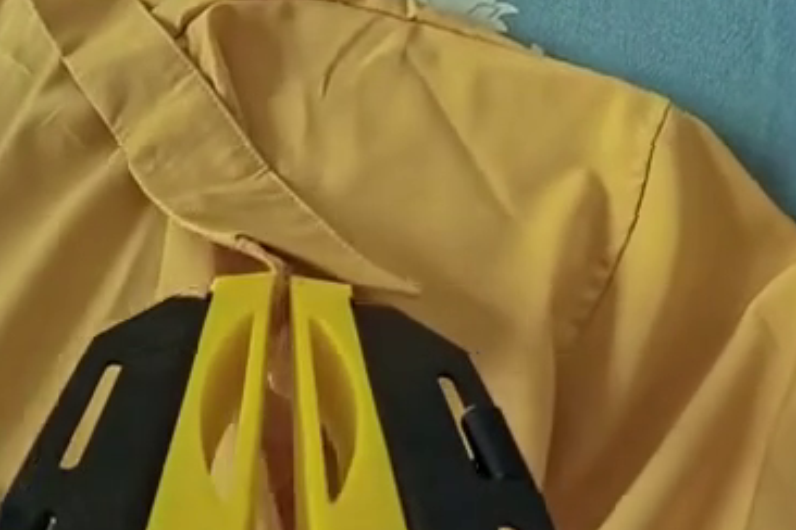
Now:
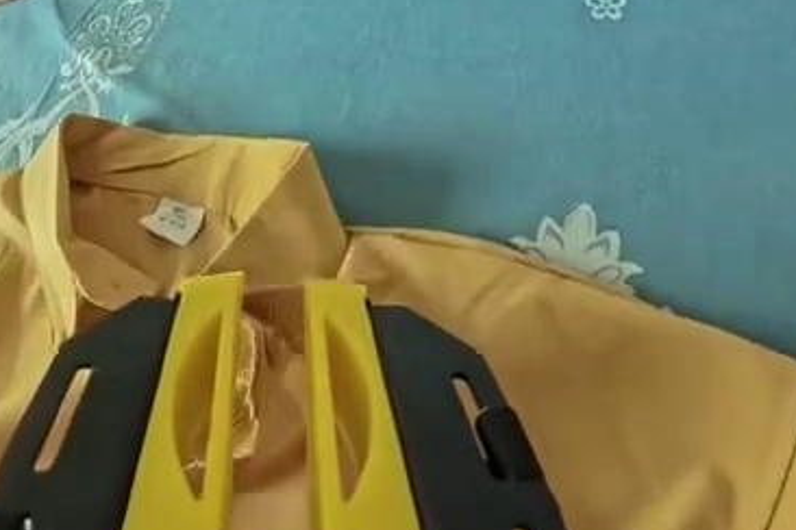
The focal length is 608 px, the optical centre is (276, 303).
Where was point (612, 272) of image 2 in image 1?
[487, 10]
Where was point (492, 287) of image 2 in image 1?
[368, 0]
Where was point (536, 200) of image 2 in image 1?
out of view
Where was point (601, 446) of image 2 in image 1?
[454, 143]
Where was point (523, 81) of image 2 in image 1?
out of view
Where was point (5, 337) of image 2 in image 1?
out of view
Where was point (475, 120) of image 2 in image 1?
out of view
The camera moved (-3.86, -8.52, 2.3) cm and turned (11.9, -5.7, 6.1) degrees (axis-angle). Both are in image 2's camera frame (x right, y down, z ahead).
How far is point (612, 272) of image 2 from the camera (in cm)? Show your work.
In image 1: (487, 10)
Lens distortion: too large to triangulate
Estimated depth ≈ 26.4 cm
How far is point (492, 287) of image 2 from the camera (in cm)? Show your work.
In image 1: (368, 0)
Lens distortion: too large to triangulate
Estimated depth ≈ 26.6 cm
